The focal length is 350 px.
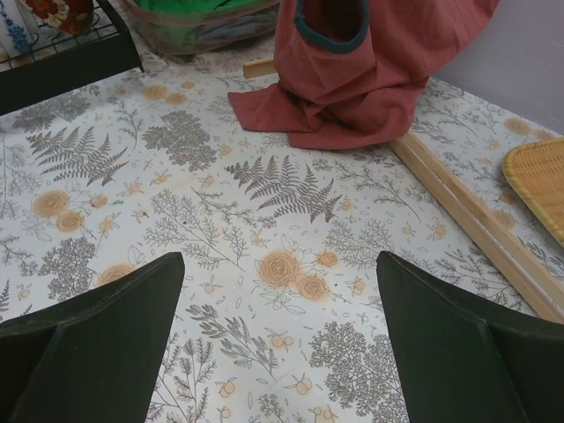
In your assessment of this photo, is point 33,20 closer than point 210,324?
No

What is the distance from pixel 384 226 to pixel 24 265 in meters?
0.41

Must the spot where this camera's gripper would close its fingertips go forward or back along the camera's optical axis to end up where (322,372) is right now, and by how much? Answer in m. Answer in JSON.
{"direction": "forward", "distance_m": 0.173}

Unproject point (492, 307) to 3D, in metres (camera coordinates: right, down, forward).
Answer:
(0.052, 0.023, 0.086)

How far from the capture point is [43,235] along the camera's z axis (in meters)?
0.39

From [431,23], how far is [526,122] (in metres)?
0.27

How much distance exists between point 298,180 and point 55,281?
0.30 meters

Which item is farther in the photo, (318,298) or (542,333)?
(318,298)

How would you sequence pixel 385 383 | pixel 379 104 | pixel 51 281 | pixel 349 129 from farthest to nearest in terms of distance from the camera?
pixel 349 129
pixel 379 104
pixel 51 281
pixel 385 383

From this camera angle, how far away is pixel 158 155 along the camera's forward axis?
47.1 cm

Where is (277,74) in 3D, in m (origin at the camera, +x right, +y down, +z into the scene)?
(-0.009, -0.242, 0.592)

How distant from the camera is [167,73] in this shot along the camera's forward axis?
0.58m

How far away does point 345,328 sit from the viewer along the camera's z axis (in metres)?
0.35

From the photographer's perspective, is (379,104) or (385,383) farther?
(379,104)

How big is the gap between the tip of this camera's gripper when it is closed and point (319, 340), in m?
0.22

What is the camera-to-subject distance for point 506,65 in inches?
21.47

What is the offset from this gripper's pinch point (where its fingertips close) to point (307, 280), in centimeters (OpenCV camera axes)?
(2.8, 5.1, 22.6)

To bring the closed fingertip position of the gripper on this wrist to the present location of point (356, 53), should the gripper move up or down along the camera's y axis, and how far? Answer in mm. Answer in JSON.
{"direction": "up", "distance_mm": 191}

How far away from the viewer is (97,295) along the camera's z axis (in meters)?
0.09

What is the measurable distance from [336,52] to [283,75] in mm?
131

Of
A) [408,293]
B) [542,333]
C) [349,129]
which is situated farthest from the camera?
[349,129]

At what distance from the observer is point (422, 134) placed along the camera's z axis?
520 mm

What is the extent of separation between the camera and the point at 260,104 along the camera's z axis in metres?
0.53

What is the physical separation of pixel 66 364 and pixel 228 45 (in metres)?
0.67

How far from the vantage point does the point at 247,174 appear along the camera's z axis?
1.506 ft

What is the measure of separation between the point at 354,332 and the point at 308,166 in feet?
0.74

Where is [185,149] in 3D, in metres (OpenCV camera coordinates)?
(-0.134, -0.092, 0.480)
